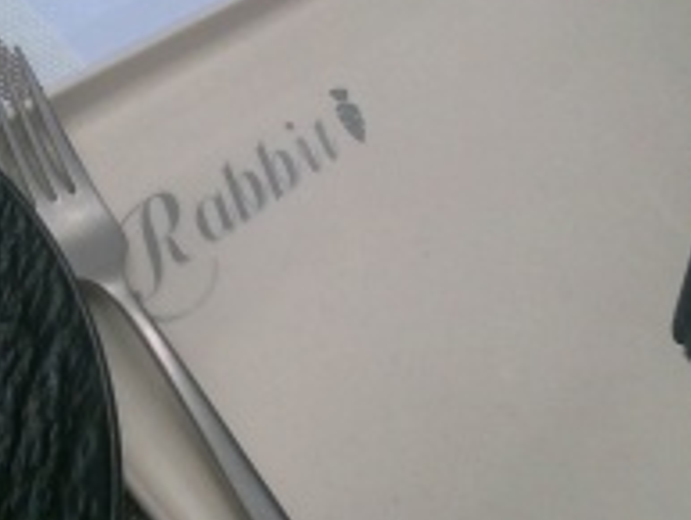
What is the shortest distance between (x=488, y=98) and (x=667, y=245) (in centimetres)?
7.5

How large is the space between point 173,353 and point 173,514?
37 millimetres

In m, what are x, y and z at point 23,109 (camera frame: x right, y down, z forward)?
(-0.083, -0.039, 0.191)

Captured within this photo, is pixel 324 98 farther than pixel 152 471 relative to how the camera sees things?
Yes

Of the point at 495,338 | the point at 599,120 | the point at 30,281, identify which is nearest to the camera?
the point at 30,281

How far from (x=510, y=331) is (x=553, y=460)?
0.121ft

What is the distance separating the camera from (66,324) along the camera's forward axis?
16.0cm

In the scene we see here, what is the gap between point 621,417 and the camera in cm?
23.1

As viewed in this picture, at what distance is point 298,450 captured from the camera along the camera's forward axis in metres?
0.19

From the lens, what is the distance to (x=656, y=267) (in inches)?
10.35

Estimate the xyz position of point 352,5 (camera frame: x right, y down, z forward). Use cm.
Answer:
(0.2, -8.6, 26.5)

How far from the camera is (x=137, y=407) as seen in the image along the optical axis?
7.10 inches

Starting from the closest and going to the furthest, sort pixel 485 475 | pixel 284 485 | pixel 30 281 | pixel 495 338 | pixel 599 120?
pixel 30 281, pixel 284 485, pixel 485 475, pixel 495 338, pixel 599 120

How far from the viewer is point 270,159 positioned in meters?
0.23

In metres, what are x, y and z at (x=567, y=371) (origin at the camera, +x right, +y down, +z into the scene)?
(0.062, 0.032, 0.231)

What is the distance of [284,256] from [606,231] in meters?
0.11

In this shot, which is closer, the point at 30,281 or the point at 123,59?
the point at 30,281

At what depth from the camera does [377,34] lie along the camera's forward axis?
0.26m

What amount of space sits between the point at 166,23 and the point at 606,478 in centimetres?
18.4

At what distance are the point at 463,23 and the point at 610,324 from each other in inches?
4.50

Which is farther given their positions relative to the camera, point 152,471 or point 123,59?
point 123,59

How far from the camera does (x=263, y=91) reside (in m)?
0.24

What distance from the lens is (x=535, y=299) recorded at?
0.781 feet
